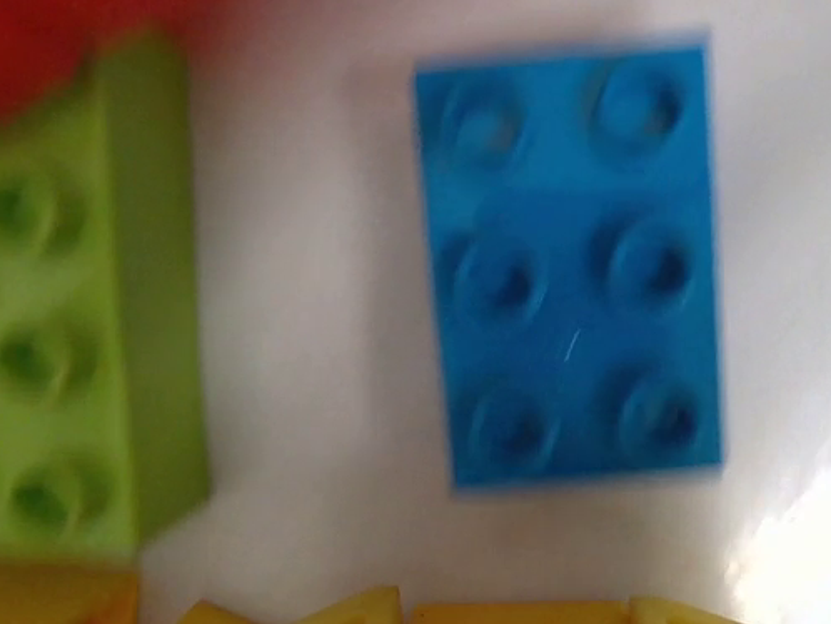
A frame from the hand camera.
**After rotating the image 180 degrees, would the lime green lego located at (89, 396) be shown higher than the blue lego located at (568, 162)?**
yes

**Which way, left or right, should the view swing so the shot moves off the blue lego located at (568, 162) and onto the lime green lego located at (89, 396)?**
left

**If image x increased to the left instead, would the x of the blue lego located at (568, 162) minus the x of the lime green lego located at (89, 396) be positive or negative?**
negative

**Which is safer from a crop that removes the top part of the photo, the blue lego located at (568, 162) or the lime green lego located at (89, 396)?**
the lime green lego

